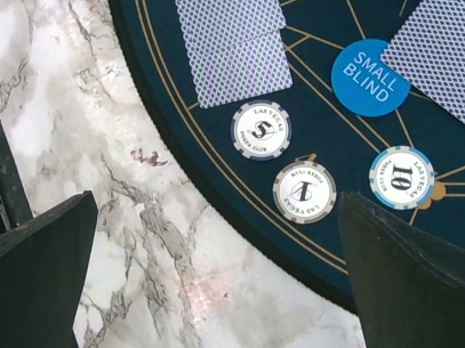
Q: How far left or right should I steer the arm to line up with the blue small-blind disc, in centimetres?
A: right by 9.5
